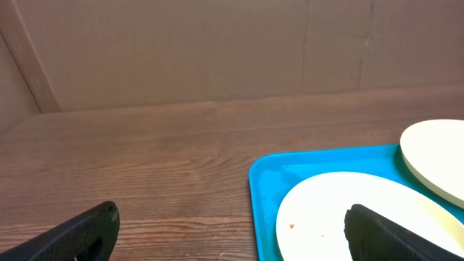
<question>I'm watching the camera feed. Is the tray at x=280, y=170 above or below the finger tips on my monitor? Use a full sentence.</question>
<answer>In the photo, the tray at x=280, y=170 is above the finger tips.</answer>
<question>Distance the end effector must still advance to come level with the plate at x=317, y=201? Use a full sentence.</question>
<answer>Along the gripper's pointing direction, the plate at x=317, y=201 lies ahead of the fingertips by 15.4 cm.</answer>
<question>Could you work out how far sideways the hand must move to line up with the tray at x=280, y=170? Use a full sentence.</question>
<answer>Measured left/right from the fingertips, the tray sits 7.2 cm to the right.</answer>
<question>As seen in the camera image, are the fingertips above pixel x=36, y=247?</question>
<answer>Yes.</answer>
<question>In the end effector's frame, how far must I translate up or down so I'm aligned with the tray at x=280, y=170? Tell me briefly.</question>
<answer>You'd move 13.7 cm down.</answer>
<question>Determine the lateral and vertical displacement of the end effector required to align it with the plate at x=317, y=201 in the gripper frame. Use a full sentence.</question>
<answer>The gripper should go 10.6 cm to the right and 13.6 cm down.</answer>
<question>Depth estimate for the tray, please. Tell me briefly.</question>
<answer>Measured from the camera, the tray is 35.6 cm away.</answer>
